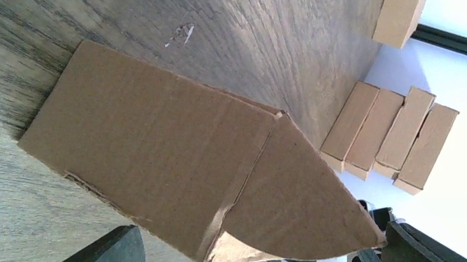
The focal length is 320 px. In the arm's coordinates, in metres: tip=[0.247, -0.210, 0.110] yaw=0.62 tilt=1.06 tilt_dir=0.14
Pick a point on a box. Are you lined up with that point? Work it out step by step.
Box: pixel (205, 165)
Spot straight below the gripper: (215, 212)
Offset right in the image ≈ 0.009 m, after correcting for the viewing angle (in raw pixels, the point is left of the landing spot)
Offset up in the image ≈ 0.007 m
Image right, in the arm's axes = (cos(yaw), sin(yaw)) = (cos(0.62), sin(0.62)) = (0.814, 0.581)
Image up, in the arm's axes = (-sin(yaw), cos(yaw)) = (-0.581, 0.814)
Move = offset right × image right + offset up × image up = 0.009 × (0.814, 0.581) + 0.007 × (-0.581, 0.814) = (0.003, 0.011) m
Goal = tip + move = (0.247, -0.210) + (0.003, 0.011) = (0.250, -0.199) m
Distance to move = √(0.003² + 0.011²) = 0.011 m
Lined up (within 0.02 m)? 0.011 < 0.02, so yes
